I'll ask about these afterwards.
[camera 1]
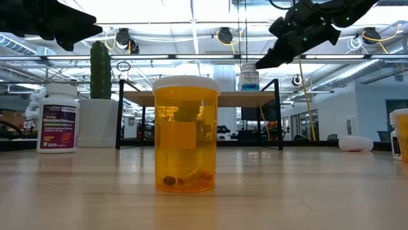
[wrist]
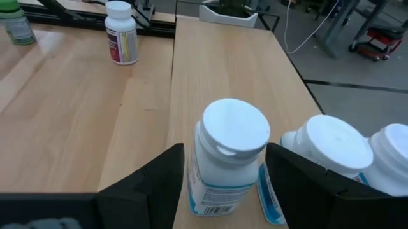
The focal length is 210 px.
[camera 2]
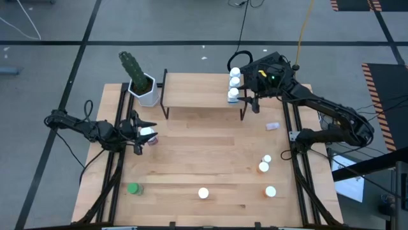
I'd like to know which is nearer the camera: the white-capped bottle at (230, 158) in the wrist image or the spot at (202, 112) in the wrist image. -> The white-capped bottle at (230, 158) in the wrist image.
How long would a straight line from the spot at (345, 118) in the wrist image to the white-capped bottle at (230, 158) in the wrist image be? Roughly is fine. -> Roughly 2197 mm.
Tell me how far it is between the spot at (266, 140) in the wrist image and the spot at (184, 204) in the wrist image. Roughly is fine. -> Roughly 93 mm.
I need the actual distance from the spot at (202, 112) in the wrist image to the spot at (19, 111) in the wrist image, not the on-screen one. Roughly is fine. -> Roughly 354 mm.
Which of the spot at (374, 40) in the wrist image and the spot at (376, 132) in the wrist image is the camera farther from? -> The spot at (374, 40) in the wrist image.
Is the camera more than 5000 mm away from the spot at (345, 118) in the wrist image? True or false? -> False.
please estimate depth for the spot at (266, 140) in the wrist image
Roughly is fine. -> Roughly 104 mm.
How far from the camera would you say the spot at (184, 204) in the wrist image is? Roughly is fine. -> Roughly 161 mm.
